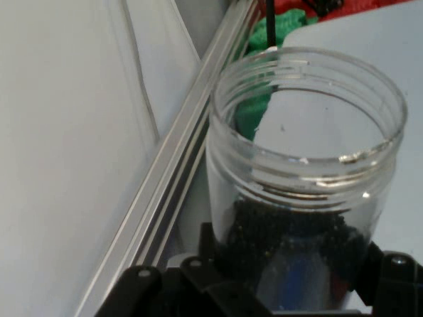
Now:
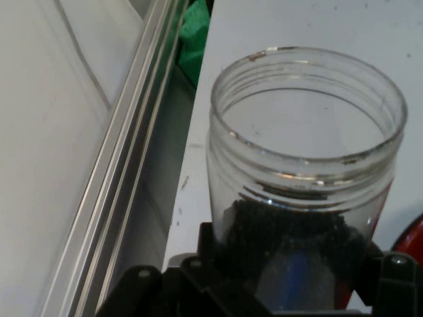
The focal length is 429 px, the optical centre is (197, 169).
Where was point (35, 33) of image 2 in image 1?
[106, 54]
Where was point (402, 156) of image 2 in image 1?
out of view
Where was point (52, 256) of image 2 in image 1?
[78, 277]
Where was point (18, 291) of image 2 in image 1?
[41, 307]
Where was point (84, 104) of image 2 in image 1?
[135, 130]
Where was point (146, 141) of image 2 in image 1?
[188, 178]
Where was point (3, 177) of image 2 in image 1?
[51, 190]
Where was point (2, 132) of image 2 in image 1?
[59, 145]
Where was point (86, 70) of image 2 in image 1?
[143, 97]
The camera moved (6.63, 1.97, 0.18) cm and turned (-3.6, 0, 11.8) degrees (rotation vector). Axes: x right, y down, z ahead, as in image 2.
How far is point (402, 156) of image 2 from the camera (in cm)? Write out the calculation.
In image 1: out of view, so can't triangulate
Depth by eye ≈ 36.7 cm
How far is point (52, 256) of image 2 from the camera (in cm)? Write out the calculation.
In image 1: (78, 277)
Lens distortion: small
Without the rotation = (78, 277) rotated by (3.6, 0, -11.8) degrees = (101, 271)
Shift in x = 101 − 52 = 49 px
Pixels from centre = 101 − 197 = -96 px
Depth = (focal length × move right − pixels from centre × move ahead) ÷ shift = (429 × 6.63 − (-96) × 0.18) ÷ 49 = (2844.27 − (-17.28)) ÷ 49 = 2861.55 ÷ 49 = 58.4 cm
